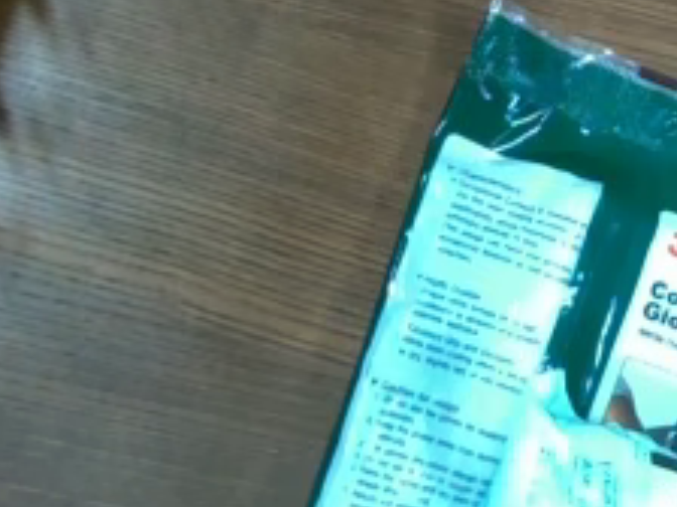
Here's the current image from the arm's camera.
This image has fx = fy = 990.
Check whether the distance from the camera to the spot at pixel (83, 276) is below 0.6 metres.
Yes
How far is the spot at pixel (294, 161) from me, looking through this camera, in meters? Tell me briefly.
I'd say 0.311 metres.
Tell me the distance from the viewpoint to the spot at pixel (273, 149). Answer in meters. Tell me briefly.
0.311 metres.
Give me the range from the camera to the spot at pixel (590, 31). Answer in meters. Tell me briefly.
It's about 0.311 metres away.
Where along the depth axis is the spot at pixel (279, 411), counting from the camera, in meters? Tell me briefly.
0.308 metres or so.
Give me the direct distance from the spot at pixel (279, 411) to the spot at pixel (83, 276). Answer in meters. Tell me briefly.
It comes to 0.072 metres.
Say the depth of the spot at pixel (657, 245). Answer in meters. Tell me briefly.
Approximately 0.292 metres.
